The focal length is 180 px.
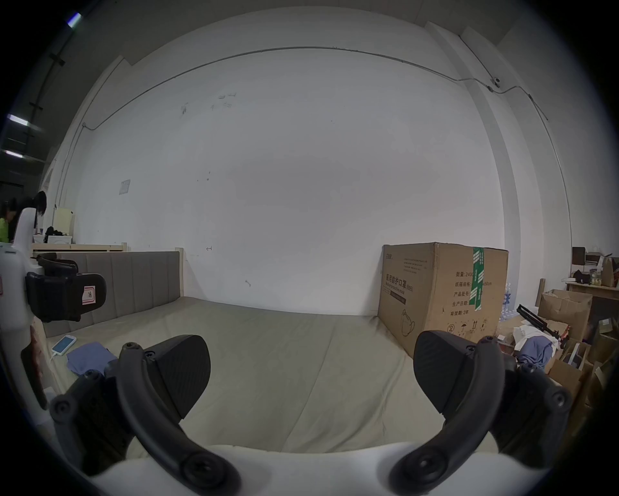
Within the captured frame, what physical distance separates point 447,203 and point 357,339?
1.253 m

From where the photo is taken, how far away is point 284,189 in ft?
4.019

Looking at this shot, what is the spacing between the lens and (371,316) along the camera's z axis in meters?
1.153

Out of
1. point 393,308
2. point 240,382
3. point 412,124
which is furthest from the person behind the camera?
point 412,124

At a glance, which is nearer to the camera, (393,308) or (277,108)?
(393,308)

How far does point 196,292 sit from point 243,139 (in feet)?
4.152

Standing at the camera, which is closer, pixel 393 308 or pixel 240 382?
pixel 240 382

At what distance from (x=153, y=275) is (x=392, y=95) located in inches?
94.71

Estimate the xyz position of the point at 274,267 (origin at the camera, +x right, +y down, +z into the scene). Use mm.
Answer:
(-232, 129, 1220)

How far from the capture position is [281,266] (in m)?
1.219

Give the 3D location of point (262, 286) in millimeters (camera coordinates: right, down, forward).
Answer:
(-319, 265, 1221)

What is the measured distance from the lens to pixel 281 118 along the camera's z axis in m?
1.233

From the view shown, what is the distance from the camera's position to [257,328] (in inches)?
34.10

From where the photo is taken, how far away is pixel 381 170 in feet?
3.947

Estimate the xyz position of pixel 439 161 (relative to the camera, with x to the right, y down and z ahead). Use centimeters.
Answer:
(109.7, -72.8, 118.3)

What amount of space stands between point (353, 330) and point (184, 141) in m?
2.040

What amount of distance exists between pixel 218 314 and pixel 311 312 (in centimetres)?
61.1

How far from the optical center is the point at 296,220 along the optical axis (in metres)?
1.220

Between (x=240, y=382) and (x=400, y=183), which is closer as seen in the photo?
(x=240, y=382)

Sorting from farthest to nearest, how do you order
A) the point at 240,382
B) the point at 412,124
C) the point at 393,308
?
1. the point at 412,124
2. the point at 393,308
3. the point at 240,382

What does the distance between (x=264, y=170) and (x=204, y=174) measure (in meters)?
0.521

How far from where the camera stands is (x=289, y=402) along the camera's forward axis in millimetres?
389

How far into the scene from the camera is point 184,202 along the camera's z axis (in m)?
1.251
